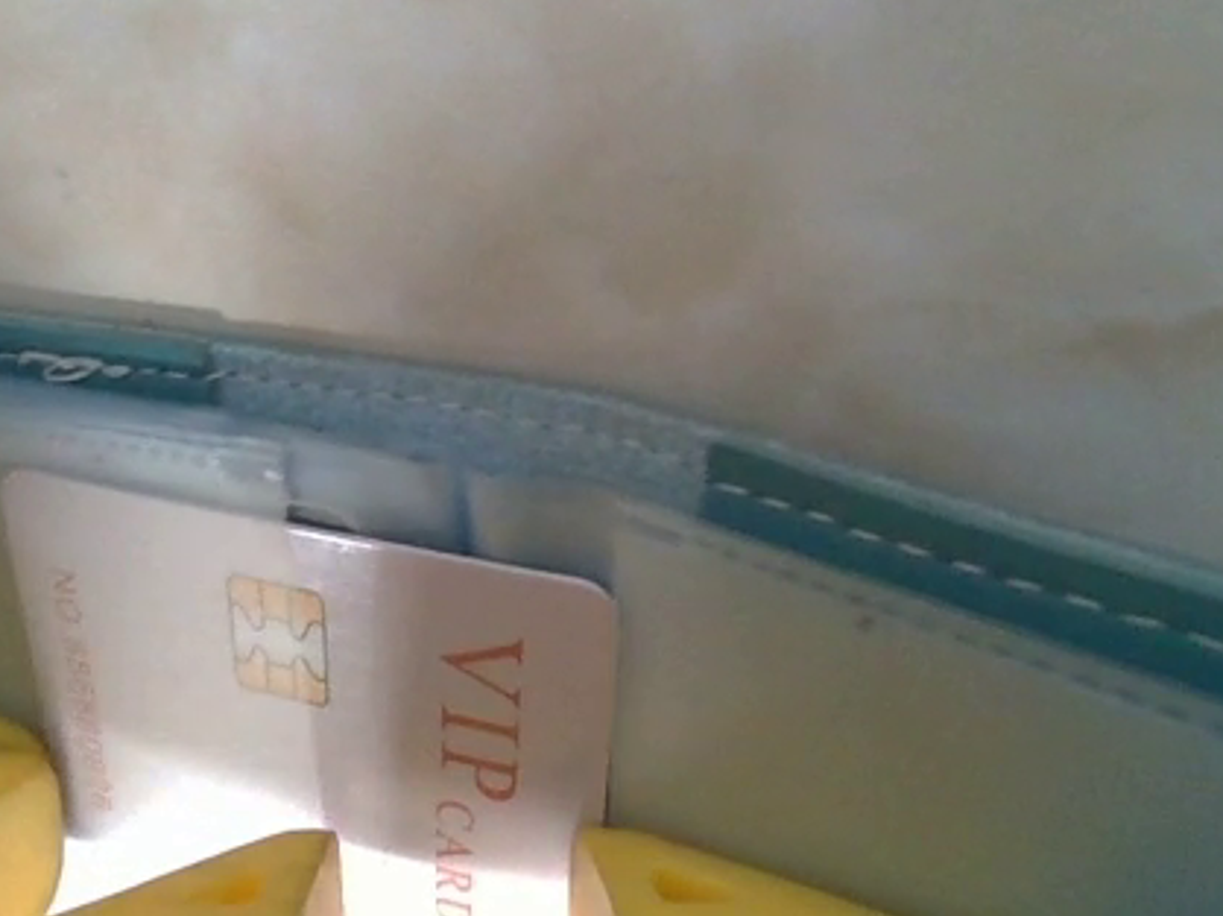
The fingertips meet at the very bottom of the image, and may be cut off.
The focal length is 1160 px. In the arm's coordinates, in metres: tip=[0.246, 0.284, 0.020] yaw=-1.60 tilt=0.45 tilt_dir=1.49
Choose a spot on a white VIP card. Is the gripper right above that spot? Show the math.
White VIP card: at (256, 677)
Spot straight below the gripper: (467, 873)
Gap right in the image ≈ -0.019 m
Gap up in the image ≈ 0.013 m
Image right, in the arm's axes = (cos(yaw), sin(yaw)) = (cos(-1.60), sin(-1.60)) = (-0.029, -1.000)
Image up, in the arm's axes = (-sin(yaw), cos(yaw)) = (1.000, -0.029)
Move = gap right * image right + gap up * image up = -0.019 * (-0.029, -1.000) + 0.013 * (1.000, -0.029) = (0.014, 0.019) m
Goal = tip + move = (0.246, 0.284) + (0.014, 0.019) = (0.260, 0.303) m
Distance to move = sqrt(0.014^2 + 0.019^2) = 0.024 m
Lined up (within 0.02 m)? 0.024 >= 0.02, so no
